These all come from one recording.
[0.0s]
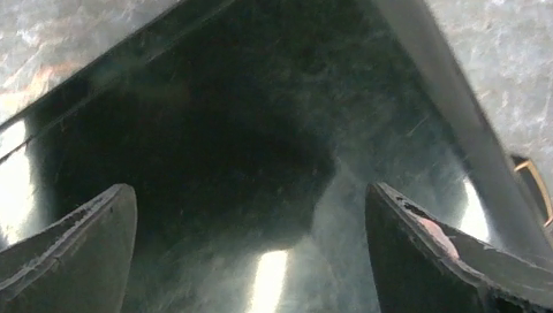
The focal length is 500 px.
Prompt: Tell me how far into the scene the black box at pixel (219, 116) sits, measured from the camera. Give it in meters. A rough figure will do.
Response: 0.15m

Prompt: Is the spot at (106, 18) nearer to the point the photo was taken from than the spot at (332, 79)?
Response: no

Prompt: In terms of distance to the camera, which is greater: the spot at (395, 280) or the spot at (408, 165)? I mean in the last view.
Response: the spot at (408, 165)

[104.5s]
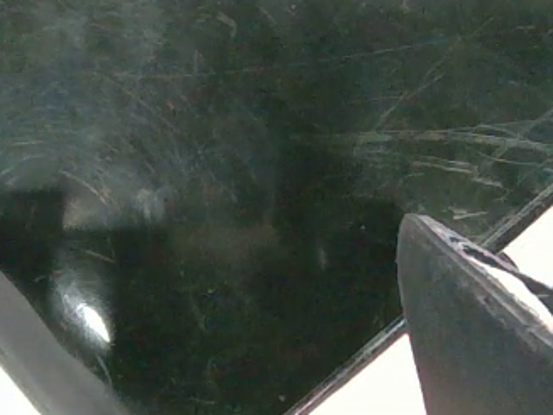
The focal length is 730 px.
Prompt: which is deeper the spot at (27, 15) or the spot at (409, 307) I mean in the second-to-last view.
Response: the spot at (27, 15)

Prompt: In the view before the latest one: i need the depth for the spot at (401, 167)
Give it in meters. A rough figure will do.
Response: 0.17m

